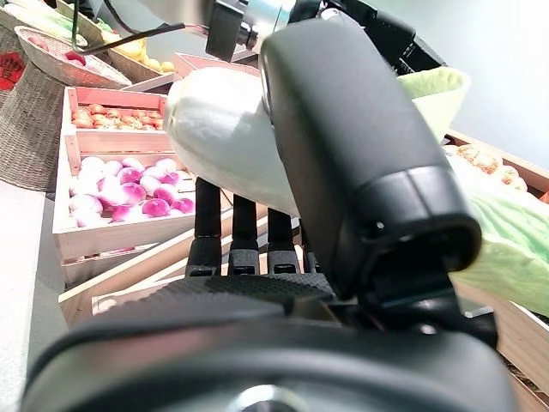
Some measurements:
Depth check: which is nearer the camera, point (491, 157) or point (160, 97)? point (491, 157)
Does point (137, 246) lie farther from the camera than point (539, 350)? Write 1 for yes and 0 for no. 1
Can you tell how far point (30, 162) is from the camera? Round it. Spell it out. one hundred seven centimetres
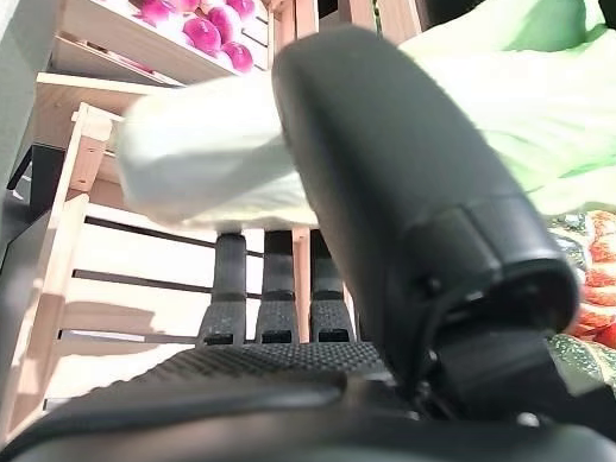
Depth check: which is nearer the camera, point (453, 125) or point (188, 299)? point (453, 125)
Does point (602, 25) lie farther from the camera than point (117, 347)? Write 1 for yes and 0 for no. 0
Can you tell how far point (105, 253) is from the camera? Round it. Spell it out. forty-five centimetres
